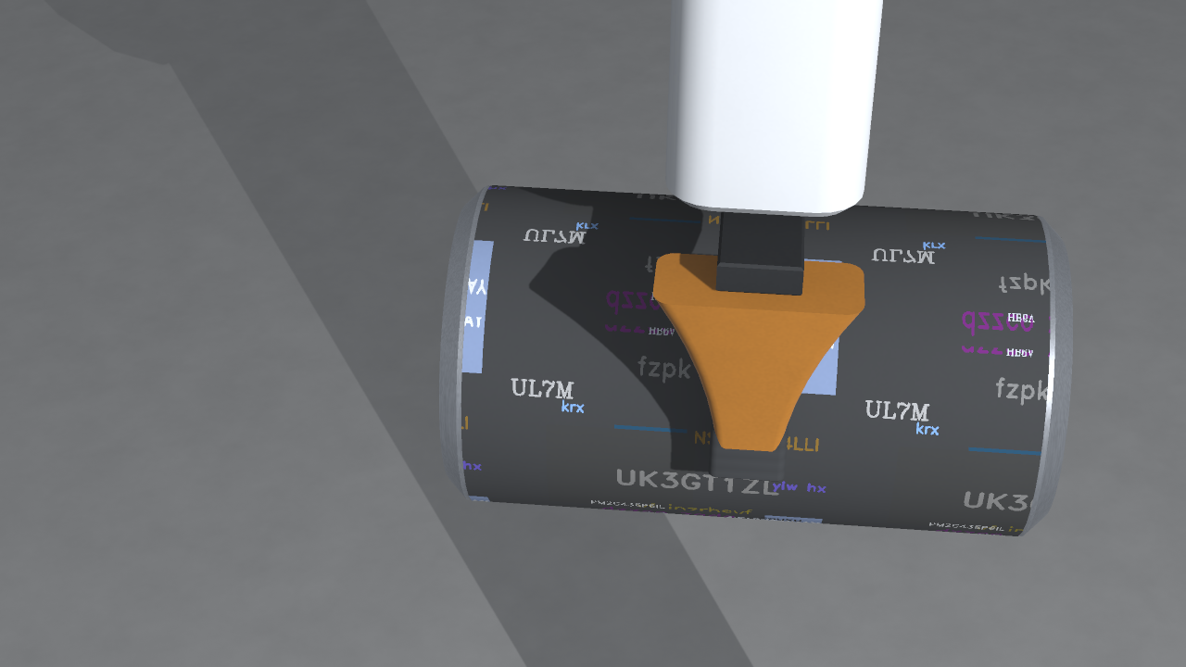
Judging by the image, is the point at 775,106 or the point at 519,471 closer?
the point at 775,106

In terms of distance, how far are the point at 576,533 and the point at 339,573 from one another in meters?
0.246

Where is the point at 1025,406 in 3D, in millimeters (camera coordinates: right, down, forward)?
(82, 14, 390)

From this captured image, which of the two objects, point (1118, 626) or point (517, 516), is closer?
point (1118, 626)

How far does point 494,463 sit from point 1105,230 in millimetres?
2238

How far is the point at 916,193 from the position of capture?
2.637 meters

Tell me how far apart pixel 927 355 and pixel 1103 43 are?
2.682 m

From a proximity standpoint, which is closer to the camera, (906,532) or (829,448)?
(829,448)

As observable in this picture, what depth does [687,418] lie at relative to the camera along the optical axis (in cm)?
39.6

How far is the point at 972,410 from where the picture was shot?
1.283ft

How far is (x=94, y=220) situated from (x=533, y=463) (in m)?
2.376

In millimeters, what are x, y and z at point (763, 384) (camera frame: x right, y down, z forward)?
(31, 9, 371)

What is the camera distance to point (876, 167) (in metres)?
2.696

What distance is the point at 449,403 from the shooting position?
0.401m

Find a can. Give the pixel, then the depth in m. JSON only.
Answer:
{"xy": [864, 429], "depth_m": 0.394}

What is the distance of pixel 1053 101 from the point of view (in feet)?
9.247

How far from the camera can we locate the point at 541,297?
15.65 inches

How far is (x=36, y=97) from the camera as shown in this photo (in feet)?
9.784
